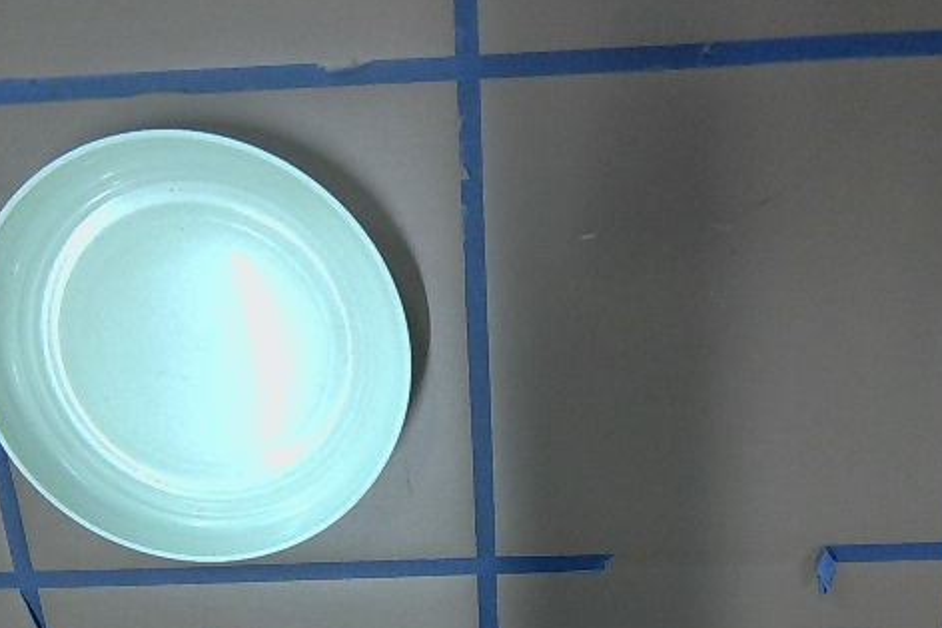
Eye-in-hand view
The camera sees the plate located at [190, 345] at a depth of 43 cm.
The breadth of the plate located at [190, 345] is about 20 cm.
